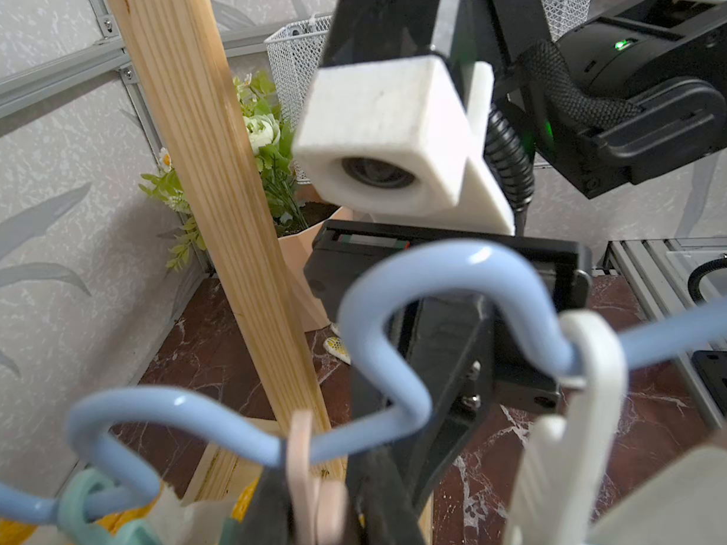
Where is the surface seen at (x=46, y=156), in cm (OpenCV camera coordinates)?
(-40.3, -13.8, 46.3)

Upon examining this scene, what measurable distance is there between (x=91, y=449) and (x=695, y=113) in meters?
0.229

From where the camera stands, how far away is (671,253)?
642mm

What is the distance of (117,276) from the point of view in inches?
22.86

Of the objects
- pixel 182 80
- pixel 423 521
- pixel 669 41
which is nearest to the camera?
pixel 669 41

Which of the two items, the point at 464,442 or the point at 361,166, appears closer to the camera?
the point at 361,166

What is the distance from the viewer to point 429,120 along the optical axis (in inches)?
2.91

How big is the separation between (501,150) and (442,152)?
0.061m

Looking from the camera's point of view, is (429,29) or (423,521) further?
(423,521)

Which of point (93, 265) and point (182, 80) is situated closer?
point (182, 80)

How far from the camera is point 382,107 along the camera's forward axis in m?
0.076

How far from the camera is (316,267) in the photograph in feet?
0.518

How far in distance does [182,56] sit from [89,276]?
18.35 inches

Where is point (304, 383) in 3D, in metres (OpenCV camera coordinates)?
(-0.051, 0.086, 0.337)

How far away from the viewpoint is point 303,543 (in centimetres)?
7.3

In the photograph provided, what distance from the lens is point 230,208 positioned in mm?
239

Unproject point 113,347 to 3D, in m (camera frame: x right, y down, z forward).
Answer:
(-0.375, 0.104, 0.571)

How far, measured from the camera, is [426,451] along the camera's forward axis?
0.416ft

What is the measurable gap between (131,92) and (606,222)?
0.779 meters

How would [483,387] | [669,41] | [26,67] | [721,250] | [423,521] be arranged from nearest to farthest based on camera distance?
1. [483,387]
2. [669,41]
3. [423,521]
4. [26,67]
5. [721,250]

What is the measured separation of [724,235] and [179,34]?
0.797m

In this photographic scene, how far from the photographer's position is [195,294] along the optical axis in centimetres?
70.4

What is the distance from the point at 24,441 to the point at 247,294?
39.4 centimetres
